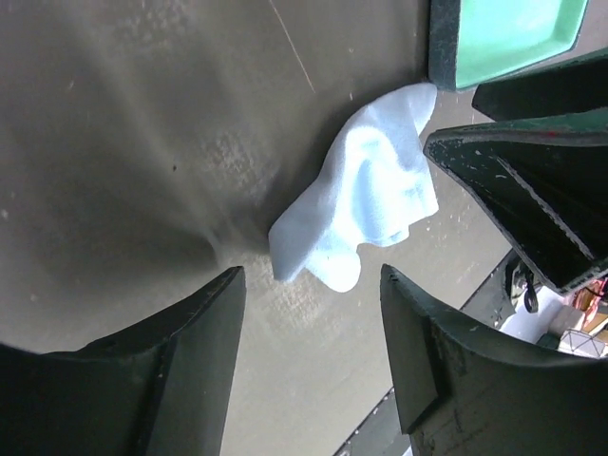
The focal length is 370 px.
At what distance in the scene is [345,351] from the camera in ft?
0.798

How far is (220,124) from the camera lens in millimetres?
131

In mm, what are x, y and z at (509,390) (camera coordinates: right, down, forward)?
(28, 23, 51)

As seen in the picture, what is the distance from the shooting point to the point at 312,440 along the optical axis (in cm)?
25.8

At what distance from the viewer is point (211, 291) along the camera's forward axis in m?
0.114

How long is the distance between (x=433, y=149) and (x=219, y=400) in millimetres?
126

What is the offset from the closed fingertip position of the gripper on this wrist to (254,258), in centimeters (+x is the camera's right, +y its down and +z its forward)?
(-2.5, -0.6, 1.4)

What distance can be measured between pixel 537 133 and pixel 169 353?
12.2 centimetres

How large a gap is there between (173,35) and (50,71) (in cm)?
3.5

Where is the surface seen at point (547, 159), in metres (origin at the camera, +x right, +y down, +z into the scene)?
(0.079, -0.023, 0.122)

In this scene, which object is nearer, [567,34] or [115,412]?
[115,412]

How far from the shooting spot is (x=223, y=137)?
0.437ft

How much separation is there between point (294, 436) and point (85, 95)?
228 millimetres

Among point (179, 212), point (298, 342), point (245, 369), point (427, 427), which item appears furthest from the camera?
point (298, 342)

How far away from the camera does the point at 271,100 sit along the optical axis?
0.461ft

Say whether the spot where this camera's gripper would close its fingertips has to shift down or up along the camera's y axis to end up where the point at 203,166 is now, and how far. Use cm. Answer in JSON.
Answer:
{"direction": "up", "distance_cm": 4.1}

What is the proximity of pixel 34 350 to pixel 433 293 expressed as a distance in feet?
0.865

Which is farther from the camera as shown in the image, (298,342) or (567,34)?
(567,34)

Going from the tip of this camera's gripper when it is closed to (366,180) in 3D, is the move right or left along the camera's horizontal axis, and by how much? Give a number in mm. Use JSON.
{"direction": "right", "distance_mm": 25}

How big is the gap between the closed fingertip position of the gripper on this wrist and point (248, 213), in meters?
0.036

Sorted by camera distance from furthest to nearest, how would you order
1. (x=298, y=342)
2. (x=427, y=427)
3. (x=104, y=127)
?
(x=298, y=342) → (x=104, y=127) → (x=427, y=427)

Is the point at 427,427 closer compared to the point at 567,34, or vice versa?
the point at 427,427

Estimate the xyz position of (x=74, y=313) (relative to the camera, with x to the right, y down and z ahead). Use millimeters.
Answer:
(-77, 28, 121)

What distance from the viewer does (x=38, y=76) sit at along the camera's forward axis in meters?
0.094

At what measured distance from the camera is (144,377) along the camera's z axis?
62mm

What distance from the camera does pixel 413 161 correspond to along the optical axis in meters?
0.172

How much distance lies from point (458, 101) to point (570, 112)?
7.8 centimetres
